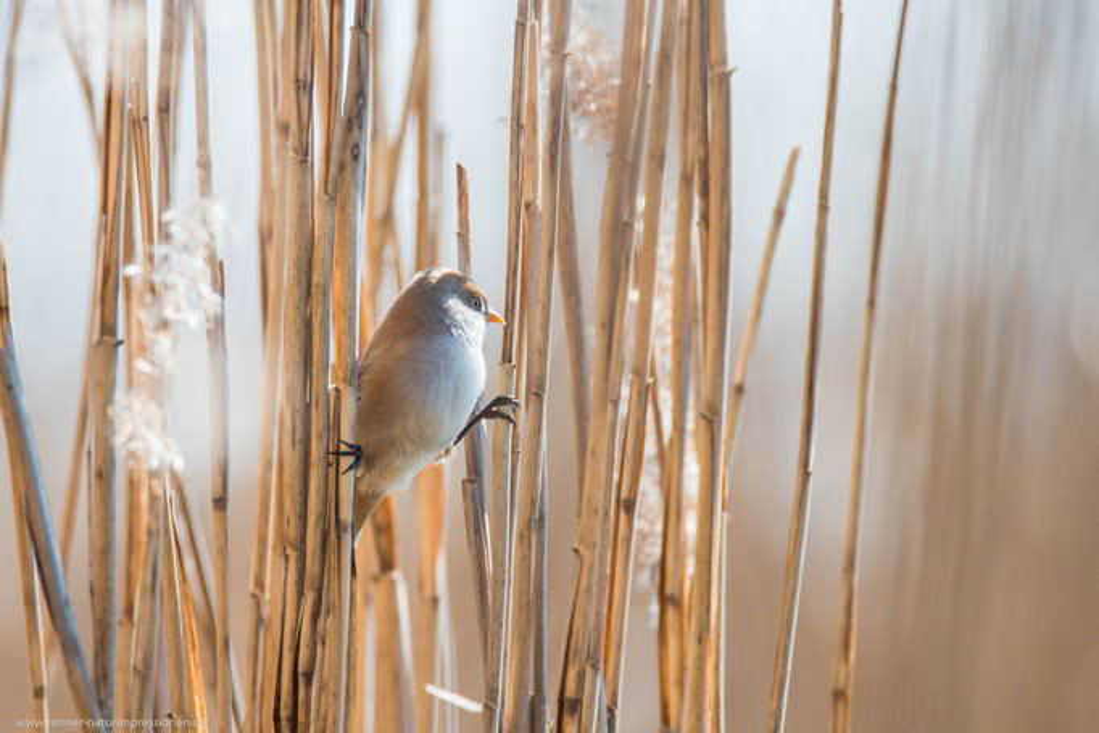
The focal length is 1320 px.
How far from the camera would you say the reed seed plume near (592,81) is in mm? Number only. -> 408
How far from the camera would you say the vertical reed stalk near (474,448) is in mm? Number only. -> 392
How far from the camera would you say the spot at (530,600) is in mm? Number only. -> 361
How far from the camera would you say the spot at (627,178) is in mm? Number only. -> 377
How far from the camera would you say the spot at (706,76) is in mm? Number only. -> 383
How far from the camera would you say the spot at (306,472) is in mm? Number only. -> 340
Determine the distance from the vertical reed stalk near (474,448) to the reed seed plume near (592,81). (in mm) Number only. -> 119
